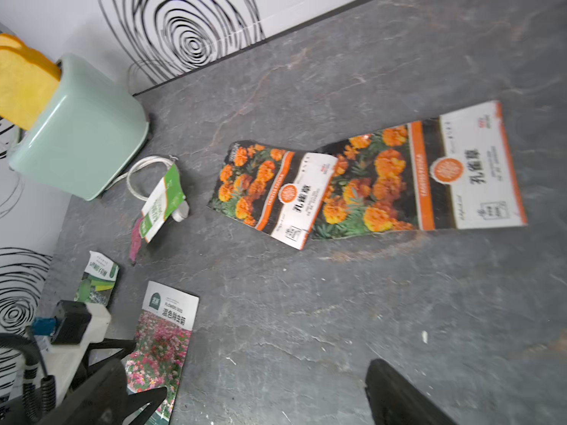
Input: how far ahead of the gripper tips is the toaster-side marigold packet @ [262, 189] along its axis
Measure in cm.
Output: 26.7 centimeters
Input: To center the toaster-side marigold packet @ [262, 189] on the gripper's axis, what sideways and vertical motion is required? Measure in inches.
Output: right 0.7 inches and down 1.0 inches
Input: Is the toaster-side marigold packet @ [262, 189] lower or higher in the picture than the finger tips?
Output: higher
